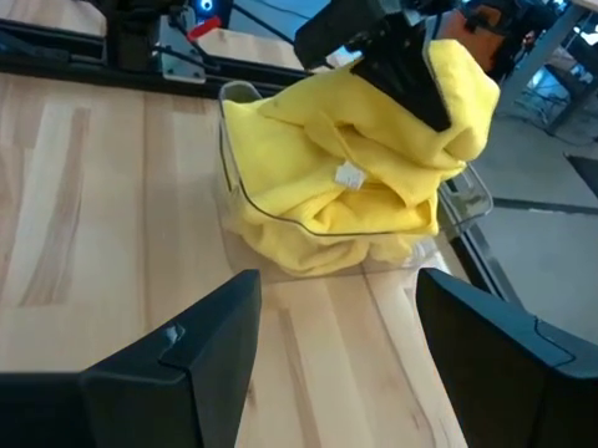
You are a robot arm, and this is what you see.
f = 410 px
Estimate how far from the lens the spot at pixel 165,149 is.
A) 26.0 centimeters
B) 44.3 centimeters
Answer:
B
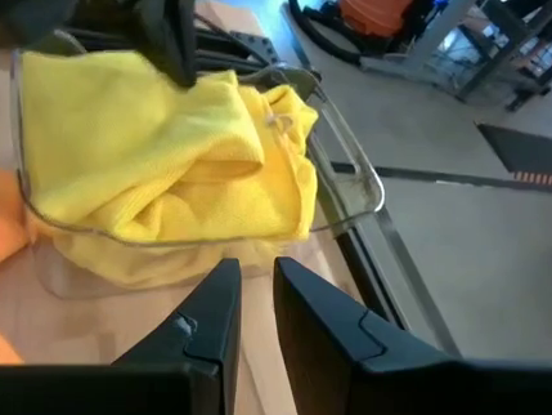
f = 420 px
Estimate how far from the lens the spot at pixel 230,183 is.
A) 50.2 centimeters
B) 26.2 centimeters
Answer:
B
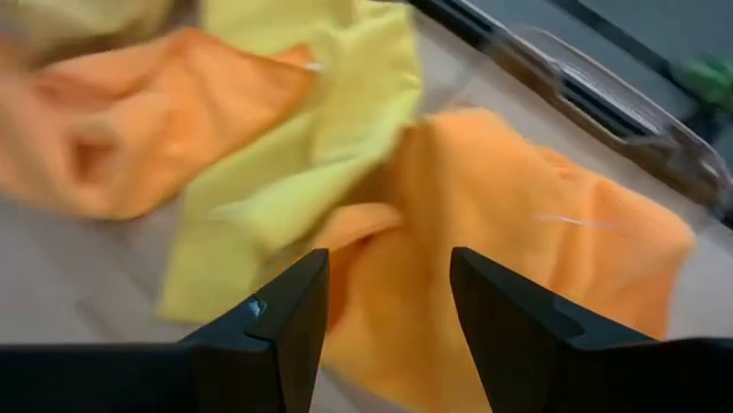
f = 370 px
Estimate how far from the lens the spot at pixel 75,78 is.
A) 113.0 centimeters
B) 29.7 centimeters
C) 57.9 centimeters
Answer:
B
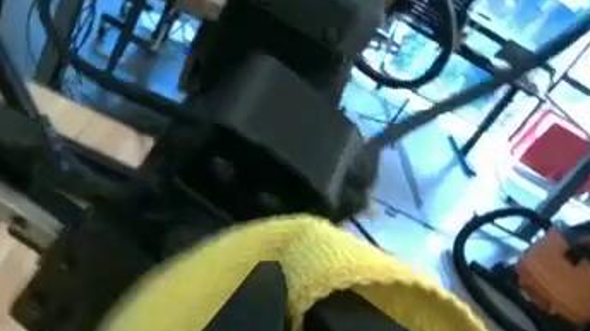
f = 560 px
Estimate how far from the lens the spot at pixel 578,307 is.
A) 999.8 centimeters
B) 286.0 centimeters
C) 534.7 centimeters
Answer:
B
